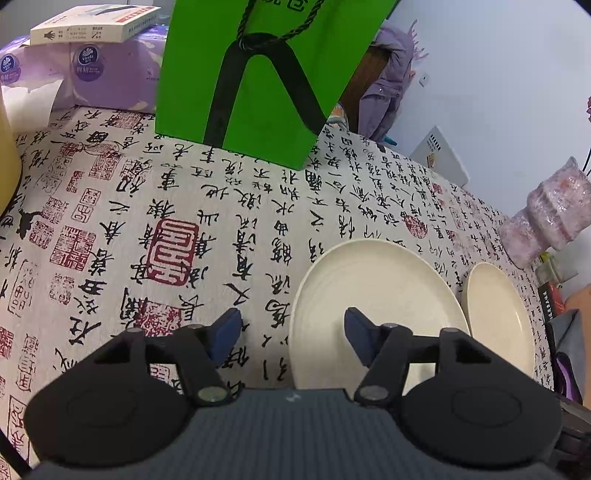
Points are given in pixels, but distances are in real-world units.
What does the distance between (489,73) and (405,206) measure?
1224 mm

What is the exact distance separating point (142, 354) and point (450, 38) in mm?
1954

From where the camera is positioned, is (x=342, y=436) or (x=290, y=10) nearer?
(x=342, y=436)

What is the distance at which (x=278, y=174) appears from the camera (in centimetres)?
29.2

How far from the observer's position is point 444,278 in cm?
31.1

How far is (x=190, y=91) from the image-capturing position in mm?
224

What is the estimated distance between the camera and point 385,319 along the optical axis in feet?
0.773

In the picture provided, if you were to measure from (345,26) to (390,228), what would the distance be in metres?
0.227

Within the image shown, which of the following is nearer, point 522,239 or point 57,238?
point 57,238

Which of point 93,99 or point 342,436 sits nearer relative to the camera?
point 342,436

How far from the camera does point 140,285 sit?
17.7 centimetres

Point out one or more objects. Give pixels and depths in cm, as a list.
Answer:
- green paper bag (258,74): 21.4 cm
- purple tissue pack (103,74): 20.5 cm

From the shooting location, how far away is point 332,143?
0.373 m

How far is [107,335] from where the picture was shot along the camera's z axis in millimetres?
148

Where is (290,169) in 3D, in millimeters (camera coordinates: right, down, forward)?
(-4, -86, 305)

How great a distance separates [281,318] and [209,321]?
0.179 feet

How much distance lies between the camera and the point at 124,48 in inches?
7.39

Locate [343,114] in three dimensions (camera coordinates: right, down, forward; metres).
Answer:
(0.144, -0.386, 0.738)
